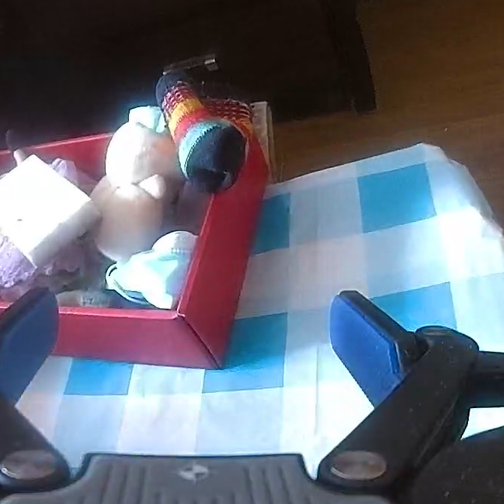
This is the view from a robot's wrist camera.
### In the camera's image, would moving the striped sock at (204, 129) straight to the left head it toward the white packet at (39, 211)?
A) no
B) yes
B) yes

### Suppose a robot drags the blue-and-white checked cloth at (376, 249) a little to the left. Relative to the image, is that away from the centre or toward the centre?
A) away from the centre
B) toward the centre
B) toward the centre

